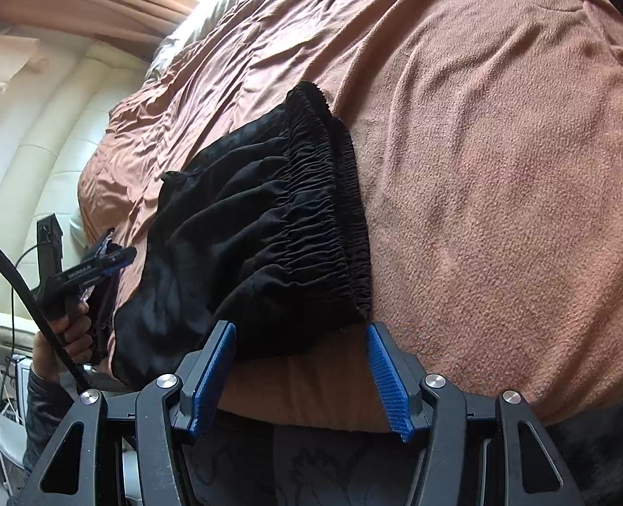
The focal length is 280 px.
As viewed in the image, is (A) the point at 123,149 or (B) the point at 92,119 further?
(B) the point at 92,119

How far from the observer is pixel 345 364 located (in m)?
0.117

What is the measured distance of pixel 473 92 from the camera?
0.352 ft

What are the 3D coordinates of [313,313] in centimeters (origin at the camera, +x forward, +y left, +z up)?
(11.2, -0.1, -2.4)

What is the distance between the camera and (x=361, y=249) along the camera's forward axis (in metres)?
0.122

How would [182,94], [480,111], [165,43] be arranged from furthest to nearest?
[165,43] > [182,94] > [480,111]

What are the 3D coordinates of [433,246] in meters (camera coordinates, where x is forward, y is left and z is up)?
(0.107, -0.049, 0.002)

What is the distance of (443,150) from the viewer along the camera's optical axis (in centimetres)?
11.3

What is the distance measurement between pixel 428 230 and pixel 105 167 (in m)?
0.928

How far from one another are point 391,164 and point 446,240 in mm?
47

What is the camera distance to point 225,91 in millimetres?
364

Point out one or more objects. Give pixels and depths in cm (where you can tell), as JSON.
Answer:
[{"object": "black cable", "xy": [7, 267]}, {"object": "pants", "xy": [229, 245], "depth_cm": 14.8}, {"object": "cream headboard", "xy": [30, 154]}, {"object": "blanket", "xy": [506, 177], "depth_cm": 9.2}]

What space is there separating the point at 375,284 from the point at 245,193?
8.5 centimetres

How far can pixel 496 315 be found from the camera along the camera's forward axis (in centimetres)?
8.3

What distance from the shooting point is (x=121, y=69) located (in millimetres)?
1171

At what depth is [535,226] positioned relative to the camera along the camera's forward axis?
80mm

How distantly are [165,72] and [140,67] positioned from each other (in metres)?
0.916

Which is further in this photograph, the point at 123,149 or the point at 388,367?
the point at 123,149
